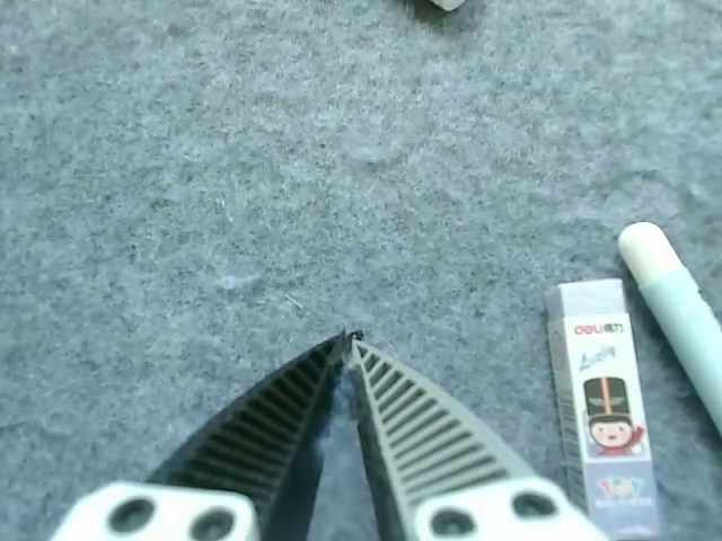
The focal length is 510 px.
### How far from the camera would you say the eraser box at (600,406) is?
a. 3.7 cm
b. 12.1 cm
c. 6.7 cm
b

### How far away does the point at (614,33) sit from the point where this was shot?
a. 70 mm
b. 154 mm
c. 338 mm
b

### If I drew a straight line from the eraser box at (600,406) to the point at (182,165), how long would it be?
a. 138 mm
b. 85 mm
a

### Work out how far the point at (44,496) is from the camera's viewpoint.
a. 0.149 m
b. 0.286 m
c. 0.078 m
a

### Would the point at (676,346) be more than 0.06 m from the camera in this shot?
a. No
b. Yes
b

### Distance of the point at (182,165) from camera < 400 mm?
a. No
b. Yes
b

